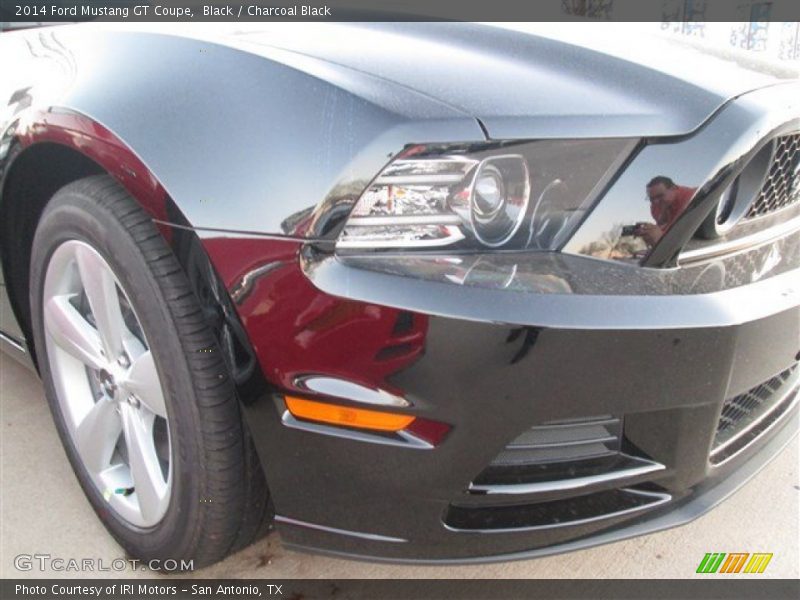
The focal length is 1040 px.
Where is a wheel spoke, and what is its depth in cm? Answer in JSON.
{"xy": [144, 462], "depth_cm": 178.8}
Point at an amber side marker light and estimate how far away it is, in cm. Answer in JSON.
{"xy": [346, 415], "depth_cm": 150.0}
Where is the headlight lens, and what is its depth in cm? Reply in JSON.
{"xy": [483, 195], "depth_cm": 148.9}
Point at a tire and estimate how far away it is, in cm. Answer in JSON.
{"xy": [123, 374], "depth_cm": 180.6}
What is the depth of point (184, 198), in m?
1.560
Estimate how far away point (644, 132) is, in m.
1.487
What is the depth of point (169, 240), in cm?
160.6
